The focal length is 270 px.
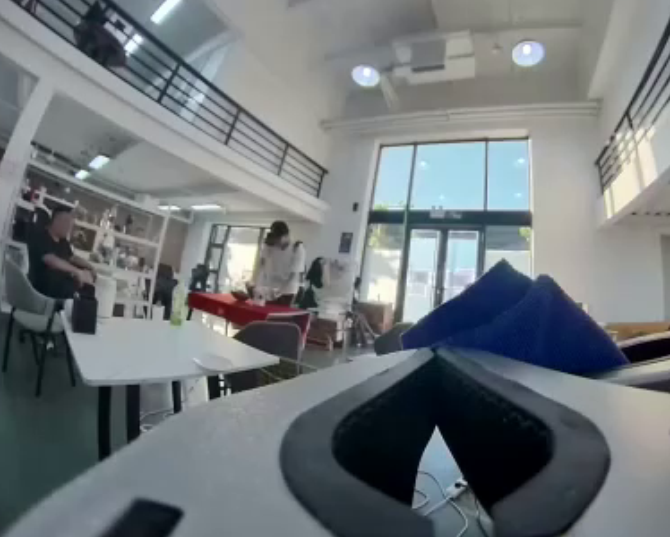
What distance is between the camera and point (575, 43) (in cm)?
259.0

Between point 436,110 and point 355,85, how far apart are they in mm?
2435

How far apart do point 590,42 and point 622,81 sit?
3.649 feet

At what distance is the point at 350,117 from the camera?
20.310 ft

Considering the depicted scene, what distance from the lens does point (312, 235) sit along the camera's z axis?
6.47 m

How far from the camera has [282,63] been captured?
483.1 cm

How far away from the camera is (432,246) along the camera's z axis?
5196mm

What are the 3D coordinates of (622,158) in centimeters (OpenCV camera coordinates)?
(407.6, -147.6, 226.5)

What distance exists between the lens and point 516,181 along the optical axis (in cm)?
429.0

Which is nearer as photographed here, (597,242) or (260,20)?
(597,242)

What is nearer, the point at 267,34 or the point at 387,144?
the point at 267,34

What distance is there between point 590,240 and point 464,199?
2554 mm

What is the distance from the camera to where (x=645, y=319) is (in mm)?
2638

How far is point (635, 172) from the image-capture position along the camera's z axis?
1.79m

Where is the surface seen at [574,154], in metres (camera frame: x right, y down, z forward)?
(4.338, -2.023, 3.427)

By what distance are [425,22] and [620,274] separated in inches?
237.29

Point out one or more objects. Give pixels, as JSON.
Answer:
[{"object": "cloth", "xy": [531, 317]}]
